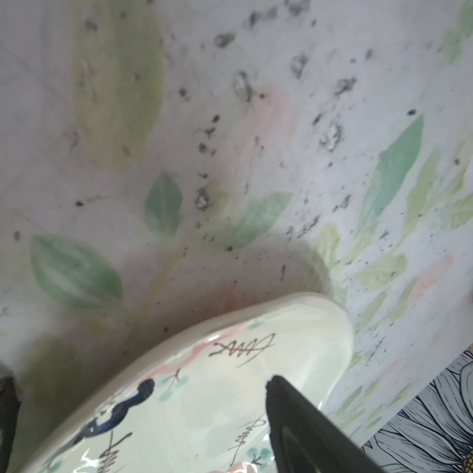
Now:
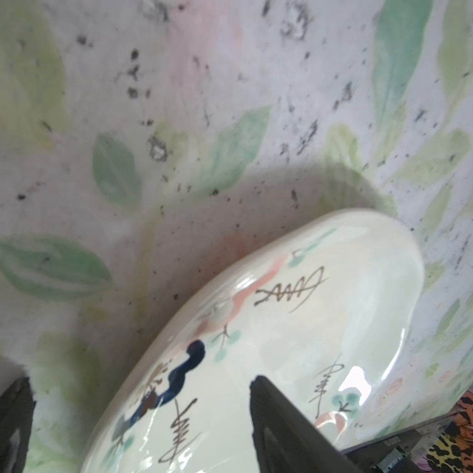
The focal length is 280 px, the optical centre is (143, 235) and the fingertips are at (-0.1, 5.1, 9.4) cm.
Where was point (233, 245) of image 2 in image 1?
[226, 297]
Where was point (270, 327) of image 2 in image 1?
[215, 377]
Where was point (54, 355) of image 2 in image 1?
[43, 358]
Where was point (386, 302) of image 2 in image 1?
[319, 377]
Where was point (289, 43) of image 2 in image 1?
[322, 151]
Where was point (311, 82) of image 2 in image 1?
[325, 185]
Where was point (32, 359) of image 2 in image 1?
[22, 357]
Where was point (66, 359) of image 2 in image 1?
[52, 364]
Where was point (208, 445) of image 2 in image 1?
out of view
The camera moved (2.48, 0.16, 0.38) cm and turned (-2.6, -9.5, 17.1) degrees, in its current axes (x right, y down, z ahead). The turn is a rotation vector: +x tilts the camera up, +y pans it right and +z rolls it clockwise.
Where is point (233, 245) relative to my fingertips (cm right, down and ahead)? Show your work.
Match in image 1: (226, 297)
Lens distortion: small
With the camera's turn undone = (226, 297) rotated by (2.6, 9.5, -17.1) degrees = (292, 252)
Parallax in x = 292 - 233 = 59 px
Pixels from centre = 292 - 143 = 149 px
Depth = (focal length * move right - pixels from centre * move ahead) / parallax = (280 * 2.48 - 149 * 0.38) / 59 = (694.4 - 56.62) / 59 = 637.78 / 59 = 10.8 cm
Right of the camera = (x - centre x) * depth / focal length = (233 - 143) * 10.8 / 280 = 3.5 cm
Down from the camera = (y - centre y) * depth / focal length = (245 - 235) * 10.8 / 280 = 0.4 cm
From the fingertips = (right, down, depth) - fingertips = (3.5, 0.4, 10.8) - (-0.1, 5.1, 9.4) = (3.6, -4.7, 1.4) cm
Between the fingers? no
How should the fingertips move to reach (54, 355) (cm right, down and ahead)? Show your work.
Match in image 1: (43, 358)
Lens distortion: small
With the camera's turn undone = (43, 358) rotated by (2.6, 9.5, -17.1) degrees = (130, 355)
Parallax in x = 130 - 54 = 76 px
Pixels from centre = 130 - 143 = -13 px
Depth = (focal length * move right - pixels from centre * move ahead) / parallax = (280 * 2.48 - (-13) * 0.38) / 76 = (694.4 - (-4.94)) / 76 = 699.34 / 76 = 9.2 cm
Right of the camera ~ -2.9 cm
Down from the camera ~ 3.7 cm
From the fingertips = (right, down, depth) - fingertips = (-2.9, 3.7, 9.2) - (-0.1, 5.1, 9.4) = (-2.8, -1.4, -0.2) cm
Between the fingers? maybe
